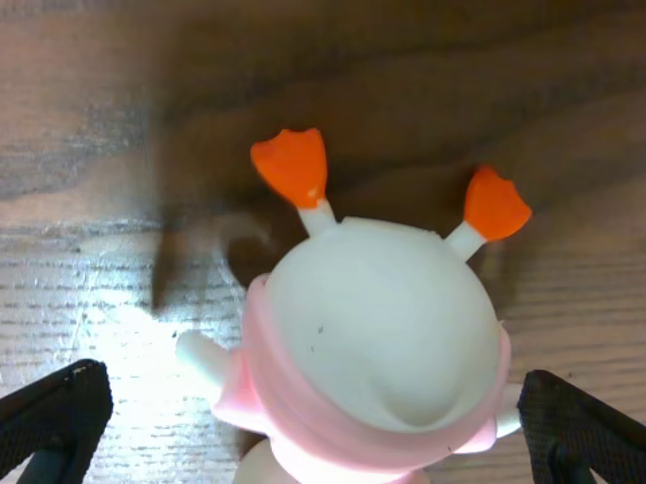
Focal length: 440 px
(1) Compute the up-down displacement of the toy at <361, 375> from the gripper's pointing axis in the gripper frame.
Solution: up: 1.9 centimeters
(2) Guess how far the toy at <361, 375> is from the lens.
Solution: approximately 7.4 centimeters
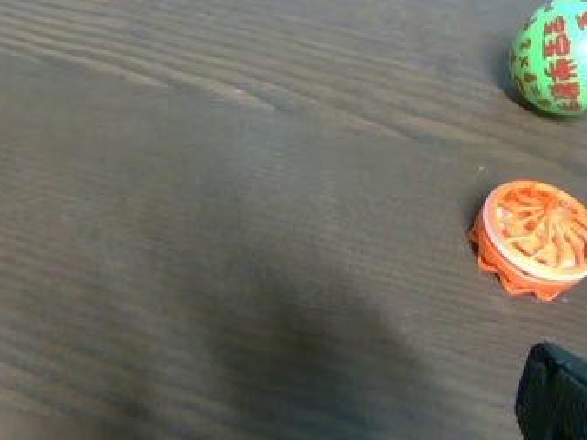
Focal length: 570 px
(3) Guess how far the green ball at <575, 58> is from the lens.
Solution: approximately 29.1 centimeters
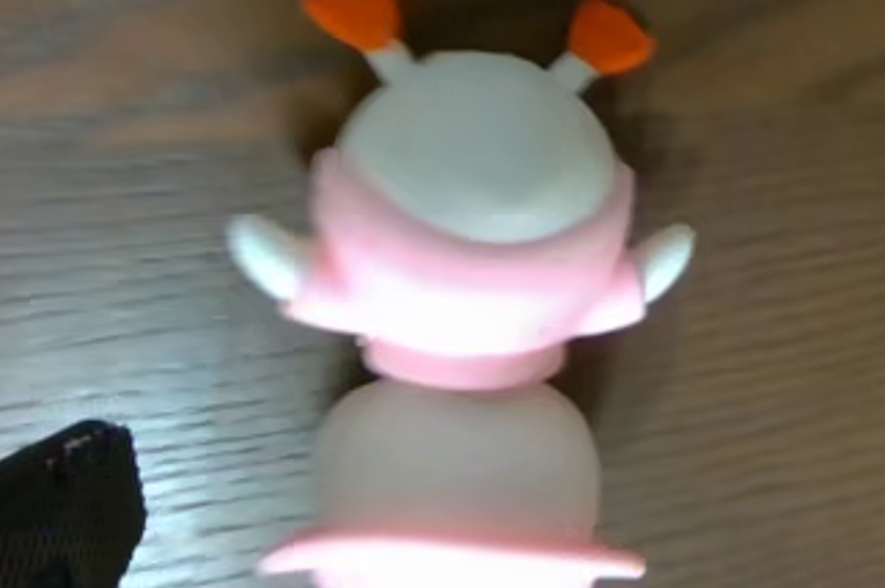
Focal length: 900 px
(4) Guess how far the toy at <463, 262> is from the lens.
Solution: approximately 13.5 centimeters
